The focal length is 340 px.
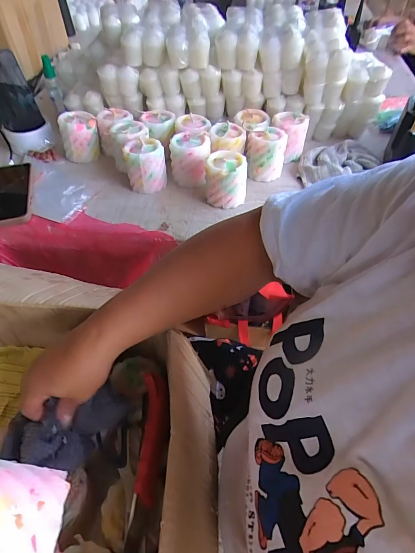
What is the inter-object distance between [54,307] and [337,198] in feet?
1.067

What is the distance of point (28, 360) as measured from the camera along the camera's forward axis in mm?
503

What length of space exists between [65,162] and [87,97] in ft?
0.459

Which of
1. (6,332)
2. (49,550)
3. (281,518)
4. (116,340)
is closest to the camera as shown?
(49,550)

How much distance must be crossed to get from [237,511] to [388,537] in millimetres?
214

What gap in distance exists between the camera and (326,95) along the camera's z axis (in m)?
0.640

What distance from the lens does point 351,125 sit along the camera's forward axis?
0.711 metres

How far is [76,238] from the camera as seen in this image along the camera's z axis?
1.788 ft

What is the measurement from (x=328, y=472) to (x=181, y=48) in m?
0.653

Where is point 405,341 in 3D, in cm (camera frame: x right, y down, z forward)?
(11.4, 3.8, 19.5)

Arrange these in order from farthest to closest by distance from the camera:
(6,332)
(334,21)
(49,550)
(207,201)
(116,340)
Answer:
(334,21) → (207,201) → (6,332) → (116,340) → (49,550)

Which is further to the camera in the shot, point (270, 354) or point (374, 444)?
point (270, 354)

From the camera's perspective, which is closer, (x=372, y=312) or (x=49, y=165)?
(x=372, y=312)

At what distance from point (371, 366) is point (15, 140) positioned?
738 mm

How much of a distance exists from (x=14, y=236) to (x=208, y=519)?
50.0 centimetres

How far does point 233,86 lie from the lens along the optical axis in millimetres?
634

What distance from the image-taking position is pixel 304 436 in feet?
0.750

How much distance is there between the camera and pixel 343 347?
0.745 ft

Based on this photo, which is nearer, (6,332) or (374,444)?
(374,444)

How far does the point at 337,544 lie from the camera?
0.174 metres

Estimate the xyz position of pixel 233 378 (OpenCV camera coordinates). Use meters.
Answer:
(0.043, 0.169, 0.555)

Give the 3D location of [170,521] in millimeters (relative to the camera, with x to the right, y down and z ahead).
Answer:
(-29, 191, 262)

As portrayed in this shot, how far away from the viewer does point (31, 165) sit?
635mm
